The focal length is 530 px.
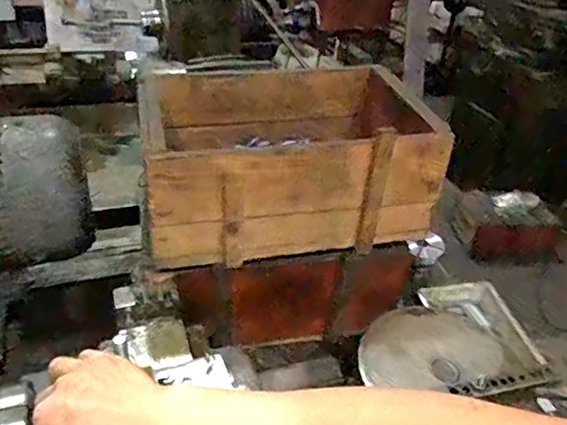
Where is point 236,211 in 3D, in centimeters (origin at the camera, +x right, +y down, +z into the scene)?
(-5.3, -0.1, 60.4)

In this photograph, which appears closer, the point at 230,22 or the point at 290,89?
the point at 290,89

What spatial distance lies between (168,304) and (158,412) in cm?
25.9

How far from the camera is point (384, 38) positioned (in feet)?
8.53

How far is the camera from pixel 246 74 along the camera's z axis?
76.5cm

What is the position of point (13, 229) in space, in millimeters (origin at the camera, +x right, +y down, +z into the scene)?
(-318, 20, 631)

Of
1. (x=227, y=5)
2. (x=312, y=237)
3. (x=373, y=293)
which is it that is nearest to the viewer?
(x=312, y=237)

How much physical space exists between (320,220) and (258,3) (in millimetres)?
833

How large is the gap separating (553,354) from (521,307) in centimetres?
20.8

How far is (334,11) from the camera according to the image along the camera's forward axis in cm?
248.5

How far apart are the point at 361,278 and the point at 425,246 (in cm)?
16.5

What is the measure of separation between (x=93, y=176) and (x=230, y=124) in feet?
1.62

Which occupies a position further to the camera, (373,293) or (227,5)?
(227,5)

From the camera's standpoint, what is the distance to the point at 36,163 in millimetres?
635

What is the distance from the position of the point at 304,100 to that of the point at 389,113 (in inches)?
5.48

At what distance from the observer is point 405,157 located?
618mm

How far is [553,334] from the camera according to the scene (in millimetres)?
1892

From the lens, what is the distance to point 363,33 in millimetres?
2614

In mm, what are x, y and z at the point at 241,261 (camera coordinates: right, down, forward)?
(-51, 59, 647)

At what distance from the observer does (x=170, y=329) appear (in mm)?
593

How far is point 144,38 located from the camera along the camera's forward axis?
4.502 ft

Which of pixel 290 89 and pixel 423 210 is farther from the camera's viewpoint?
pixel 290 89

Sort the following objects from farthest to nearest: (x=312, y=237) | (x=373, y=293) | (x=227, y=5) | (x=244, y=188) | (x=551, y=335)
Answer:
(x=551, y=335)
(x=227, y=5)
(x=373, y=293)
(x=312, y=237)
(x=244, y=188)
